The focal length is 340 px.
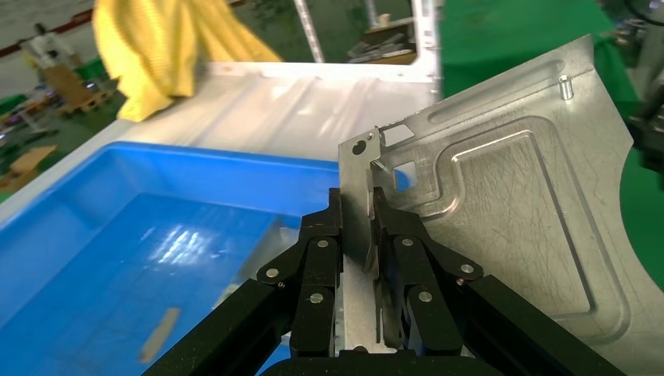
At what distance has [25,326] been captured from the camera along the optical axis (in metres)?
0.390

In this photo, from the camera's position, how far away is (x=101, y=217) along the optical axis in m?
0.485

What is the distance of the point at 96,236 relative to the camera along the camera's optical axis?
479 mm

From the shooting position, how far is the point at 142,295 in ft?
1.265

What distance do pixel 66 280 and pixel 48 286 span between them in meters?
0.023

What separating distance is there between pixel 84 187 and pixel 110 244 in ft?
0.285

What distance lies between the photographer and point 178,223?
0.464 m

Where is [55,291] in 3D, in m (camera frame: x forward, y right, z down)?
(0.420, -0.345, 0.123)

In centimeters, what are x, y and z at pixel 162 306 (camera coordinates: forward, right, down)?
(36.9, -18.6, 12.5)

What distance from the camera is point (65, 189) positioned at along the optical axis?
1.456ft

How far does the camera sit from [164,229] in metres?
0.461

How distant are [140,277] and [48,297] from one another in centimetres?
12.1

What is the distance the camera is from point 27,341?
1.224 ft

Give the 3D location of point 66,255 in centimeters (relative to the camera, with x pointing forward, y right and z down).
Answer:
(44.7, -35.4, 8.4)

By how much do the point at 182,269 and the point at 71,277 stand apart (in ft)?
0.521

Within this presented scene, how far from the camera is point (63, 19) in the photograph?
11.022ft

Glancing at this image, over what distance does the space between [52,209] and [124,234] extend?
8.8 cm

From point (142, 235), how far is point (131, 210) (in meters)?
0.069
